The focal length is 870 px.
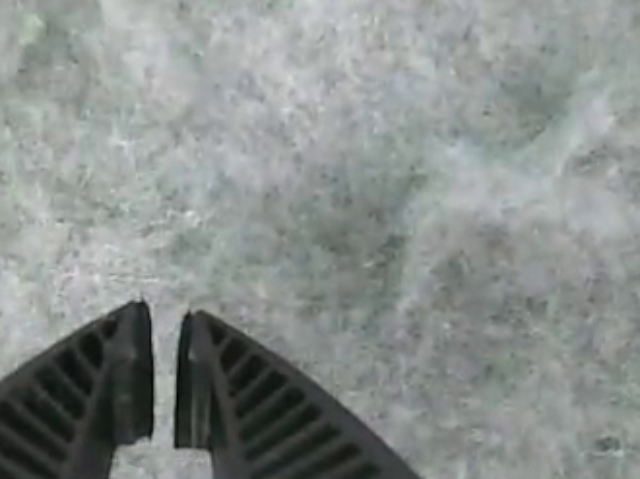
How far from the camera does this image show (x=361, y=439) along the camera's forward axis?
107mm

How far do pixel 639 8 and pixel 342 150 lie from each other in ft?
0.215

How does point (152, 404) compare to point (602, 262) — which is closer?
point (152, 404)

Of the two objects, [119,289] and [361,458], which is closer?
[361,458]

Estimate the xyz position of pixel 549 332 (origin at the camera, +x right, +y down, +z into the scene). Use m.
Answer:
(0.045, 0.018, 0.179)

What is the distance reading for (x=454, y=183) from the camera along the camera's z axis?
0.569ft

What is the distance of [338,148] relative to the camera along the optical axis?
170 millimetres

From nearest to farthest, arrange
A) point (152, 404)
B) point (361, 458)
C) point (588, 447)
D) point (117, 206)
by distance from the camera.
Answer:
point (361, 458) < point (152, 404) < point (117, 206) < point (588, 447)

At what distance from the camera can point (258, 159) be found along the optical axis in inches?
6.56

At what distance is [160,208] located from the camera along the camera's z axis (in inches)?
6.43

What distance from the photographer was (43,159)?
15.9 cm

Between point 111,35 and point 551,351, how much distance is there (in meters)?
0.105

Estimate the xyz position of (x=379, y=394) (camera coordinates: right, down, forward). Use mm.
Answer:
(11, 30, 173)

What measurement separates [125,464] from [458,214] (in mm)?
80

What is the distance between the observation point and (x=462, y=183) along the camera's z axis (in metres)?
0.174

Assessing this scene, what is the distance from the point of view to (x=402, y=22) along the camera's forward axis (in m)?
0.171

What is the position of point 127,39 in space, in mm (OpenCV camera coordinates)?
(-36, -38, 160)

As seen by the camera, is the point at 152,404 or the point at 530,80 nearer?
the point at 152,404

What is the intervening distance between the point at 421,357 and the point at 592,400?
3.5 centimetres

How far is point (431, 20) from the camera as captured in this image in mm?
172

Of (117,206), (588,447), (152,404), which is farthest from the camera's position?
(588,447)

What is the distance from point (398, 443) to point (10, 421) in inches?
3.47

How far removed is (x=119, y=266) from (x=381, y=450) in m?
0.076
